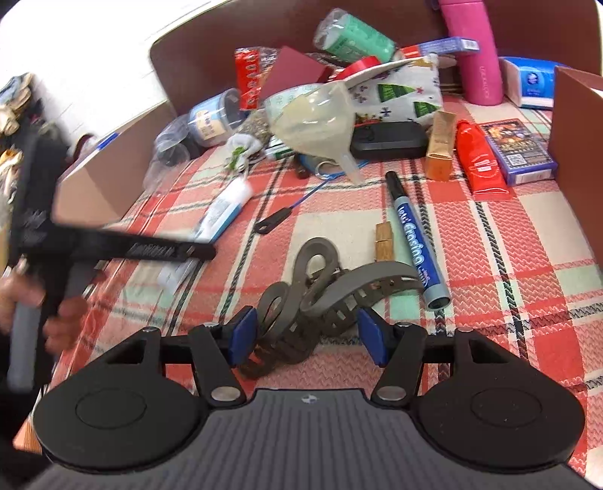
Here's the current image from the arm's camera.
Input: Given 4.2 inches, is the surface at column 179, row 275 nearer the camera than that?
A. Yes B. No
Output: B
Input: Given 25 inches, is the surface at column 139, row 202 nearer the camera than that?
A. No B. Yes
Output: B
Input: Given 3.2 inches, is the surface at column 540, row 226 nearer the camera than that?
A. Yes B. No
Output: B
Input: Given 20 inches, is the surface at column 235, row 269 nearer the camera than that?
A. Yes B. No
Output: A
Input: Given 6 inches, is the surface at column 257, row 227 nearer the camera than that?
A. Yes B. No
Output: B
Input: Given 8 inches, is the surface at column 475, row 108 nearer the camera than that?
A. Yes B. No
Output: B
